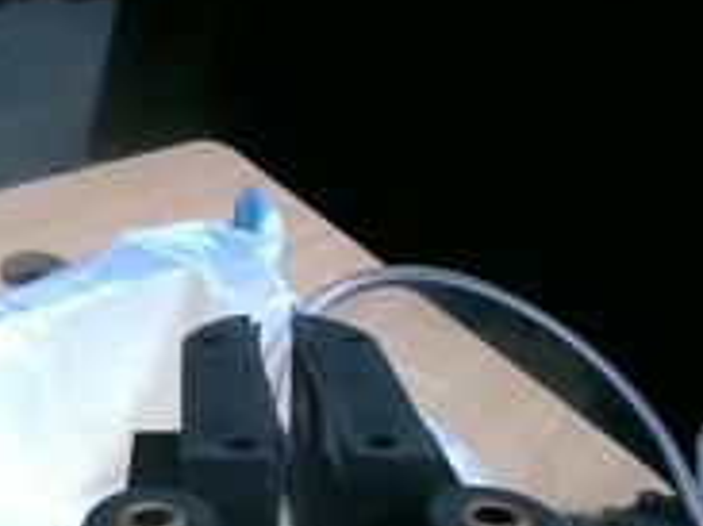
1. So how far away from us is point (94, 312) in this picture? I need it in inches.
10.9 in
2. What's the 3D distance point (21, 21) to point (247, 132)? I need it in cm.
151.9 cm
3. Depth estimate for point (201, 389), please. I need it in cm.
9.1 cm
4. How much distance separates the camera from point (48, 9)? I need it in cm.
241.4 cm
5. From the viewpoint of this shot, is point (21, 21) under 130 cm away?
no
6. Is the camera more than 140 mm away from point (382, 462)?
no
